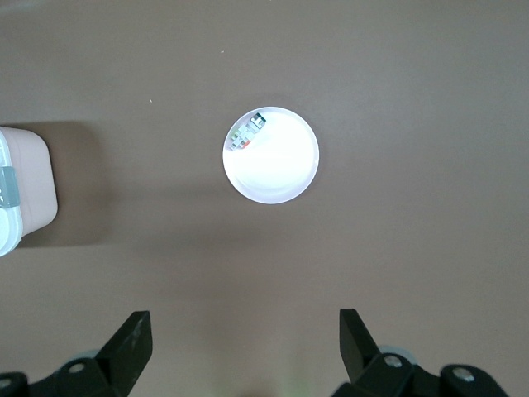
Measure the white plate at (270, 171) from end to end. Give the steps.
Physical size ≈ 18.3 cm
Opposite edges: (237, 189), (304, 122)
Size in pixels = √((304 - 237)² + (189 - 122)²) = 95 px
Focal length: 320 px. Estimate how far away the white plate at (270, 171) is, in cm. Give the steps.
Depth = focal length × physical size / size in pixels = 320 × 18.3 / 95 = 61.6 cm
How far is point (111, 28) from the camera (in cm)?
60.1
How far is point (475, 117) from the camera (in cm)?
60.1
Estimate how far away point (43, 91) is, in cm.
62.6
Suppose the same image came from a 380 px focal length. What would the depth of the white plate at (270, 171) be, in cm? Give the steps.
Depth = focal length × physical size / size in pixels = 380 × 18.3 / 95 = 73.2 cm
